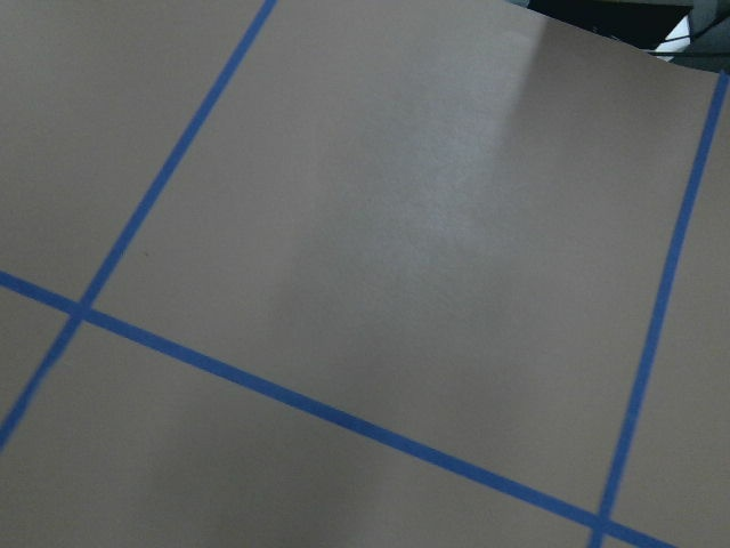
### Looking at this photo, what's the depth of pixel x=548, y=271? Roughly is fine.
approximately 0.41 m

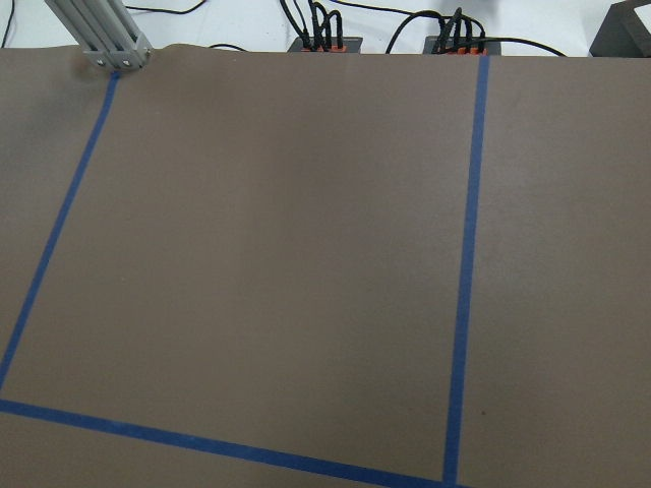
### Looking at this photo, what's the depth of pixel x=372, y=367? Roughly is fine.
approximately 0.38 m

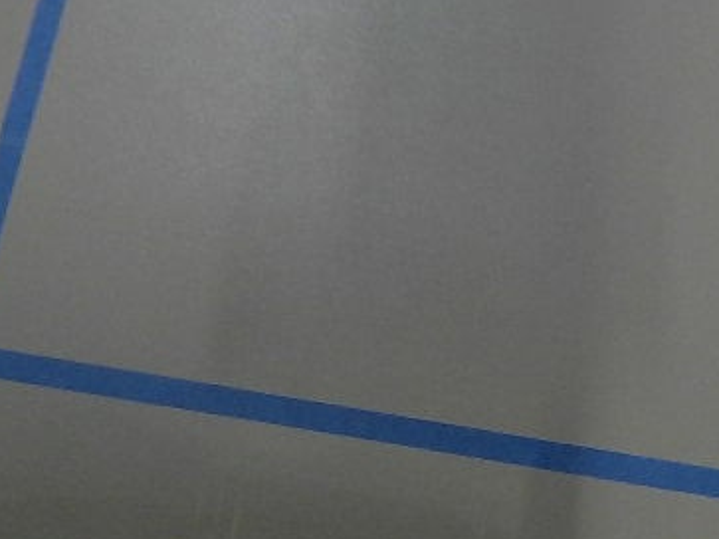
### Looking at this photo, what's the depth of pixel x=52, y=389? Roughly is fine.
approximately 0.32 m

